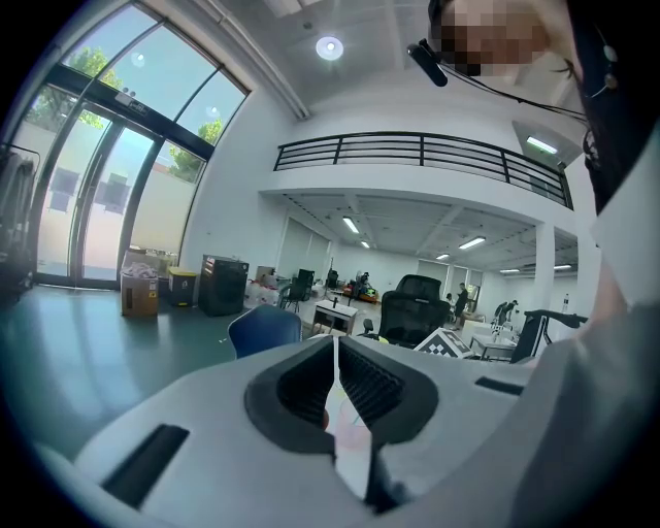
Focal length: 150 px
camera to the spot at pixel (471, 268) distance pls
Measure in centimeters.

446 centimeters, roughly.

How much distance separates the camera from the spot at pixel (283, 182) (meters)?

Close to 2.76 meters.

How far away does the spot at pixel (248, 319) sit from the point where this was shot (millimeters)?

The camera is 770 millimeters from the spot at pixel (248, 319).

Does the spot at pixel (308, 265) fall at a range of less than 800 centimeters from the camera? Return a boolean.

True

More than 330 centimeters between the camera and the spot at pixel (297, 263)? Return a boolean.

True

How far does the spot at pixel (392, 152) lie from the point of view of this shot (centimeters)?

Around 221 centimeters.

